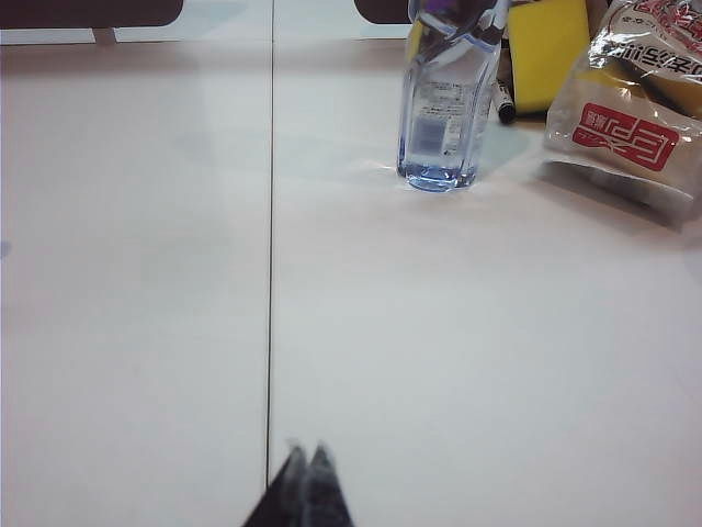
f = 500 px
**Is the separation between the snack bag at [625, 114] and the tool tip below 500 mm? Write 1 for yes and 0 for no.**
1

